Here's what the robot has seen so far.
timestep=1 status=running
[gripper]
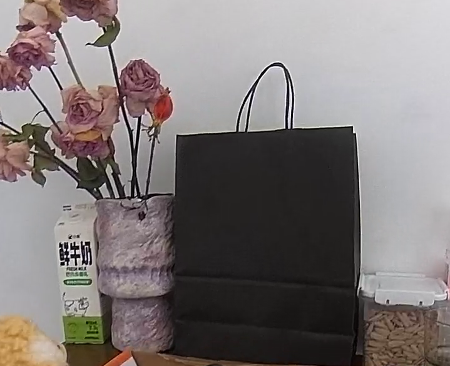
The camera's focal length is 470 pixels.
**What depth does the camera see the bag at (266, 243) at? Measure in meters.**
I'd say 0.604 meters.

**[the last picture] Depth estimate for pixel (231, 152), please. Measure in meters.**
I'd say 0.630 meters.

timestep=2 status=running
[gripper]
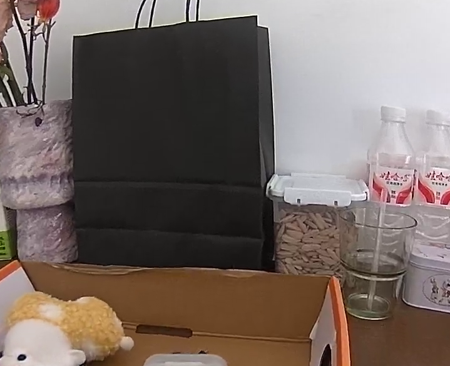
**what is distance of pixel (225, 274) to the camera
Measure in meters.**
Maybe 0.427 meters.

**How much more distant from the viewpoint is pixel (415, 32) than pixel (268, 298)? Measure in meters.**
Close to 0.154 meters.

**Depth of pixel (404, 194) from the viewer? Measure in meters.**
Pixel (404, 194) sits about 0.562 meters away.

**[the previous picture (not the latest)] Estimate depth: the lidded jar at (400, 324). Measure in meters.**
Estimated at 0.543 meters.

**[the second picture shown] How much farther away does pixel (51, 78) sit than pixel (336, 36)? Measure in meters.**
That's about 0.102 meters.

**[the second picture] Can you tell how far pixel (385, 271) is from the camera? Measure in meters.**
Approximately 0.471 meters.

